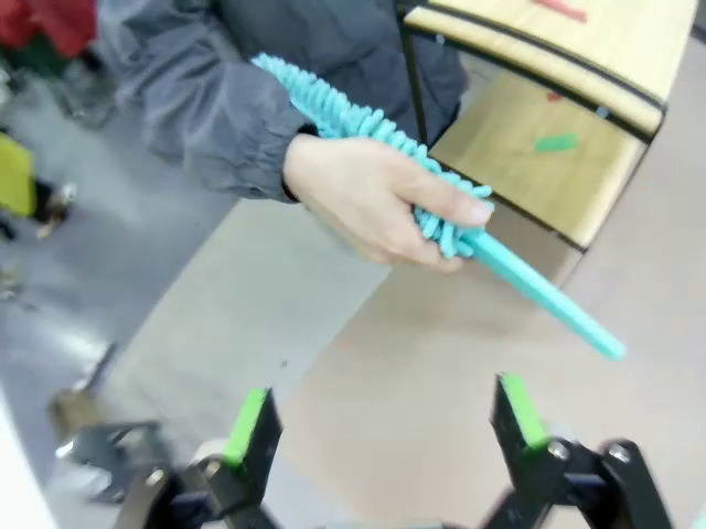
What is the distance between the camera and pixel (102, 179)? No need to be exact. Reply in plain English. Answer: It's roughly 223 cm from the lens.
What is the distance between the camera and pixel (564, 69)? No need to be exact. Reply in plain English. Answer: It's roughly 22 cm from the lens.
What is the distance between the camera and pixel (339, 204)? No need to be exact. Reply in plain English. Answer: It's roughly 25 cm from the lens.
